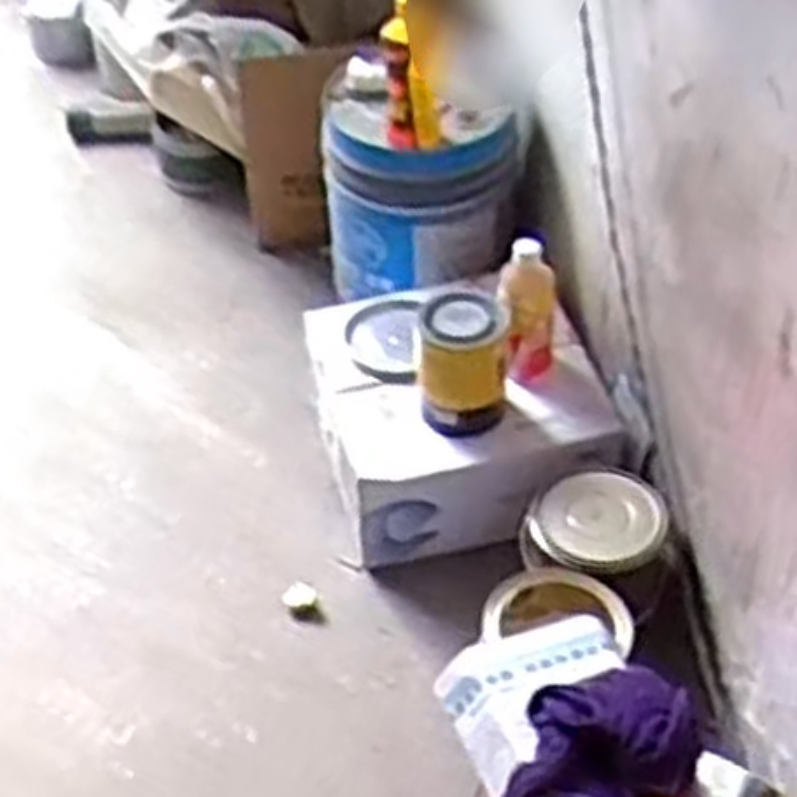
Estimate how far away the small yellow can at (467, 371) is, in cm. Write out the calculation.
Endpoints: (462, 288), (462, 437)
True size: about 17.5 cm
Apparent size = 437 - 288 = 149 px
Focal length: about 1390 px
Depth = focal length * true size / apparent size = 1390 * 17.5 / 149 = 163.3 cm
